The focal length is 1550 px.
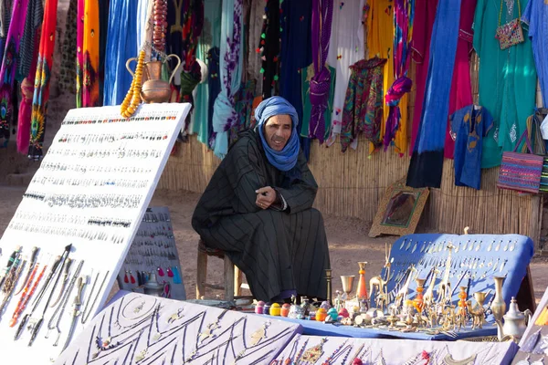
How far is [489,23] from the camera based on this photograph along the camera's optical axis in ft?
39.7

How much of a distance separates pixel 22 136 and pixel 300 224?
386 centimetres

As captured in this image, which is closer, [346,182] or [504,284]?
[504,284]

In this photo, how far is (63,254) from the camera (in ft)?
26.3

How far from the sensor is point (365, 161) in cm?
1518

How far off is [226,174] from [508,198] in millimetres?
4264

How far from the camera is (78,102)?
11127mm

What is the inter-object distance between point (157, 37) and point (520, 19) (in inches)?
147

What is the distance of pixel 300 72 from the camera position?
14612 mm

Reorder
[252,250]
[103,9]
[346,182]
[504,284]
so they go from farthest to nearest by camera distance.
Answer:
[346,182] > [103,9] > [252,250] > [504,284]

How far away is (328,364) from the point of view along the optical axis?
5611 mm

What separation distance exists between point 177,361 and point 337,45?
8.31 metres

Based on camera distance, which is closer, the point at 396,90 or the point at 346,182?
the point at 396,90

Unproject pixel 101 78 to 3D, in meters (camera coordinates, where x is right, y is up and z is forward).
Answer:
(-1.25, 0.75, 11.21)

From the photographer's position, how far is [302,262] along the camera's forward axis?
9095 millimetres

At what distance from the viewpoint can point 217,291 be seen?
36.7 ft

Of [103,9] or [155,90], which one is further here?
[103,9]

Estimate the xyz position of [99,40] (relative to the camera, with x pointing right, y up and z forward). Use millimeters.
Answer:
(-1266, 1028, 11214)

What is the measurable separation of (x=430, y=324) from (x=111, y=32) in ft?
15.8

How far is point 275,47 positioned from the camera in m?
14.5

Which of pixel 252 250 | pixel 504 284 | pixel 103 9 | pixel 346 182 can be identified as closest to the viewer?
pixel 504 284

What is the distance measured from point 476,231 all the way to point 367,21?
84.0 inches

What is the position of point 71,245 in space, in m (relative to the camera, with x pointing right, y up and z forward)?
(-1.04, -0.32, 8.00)
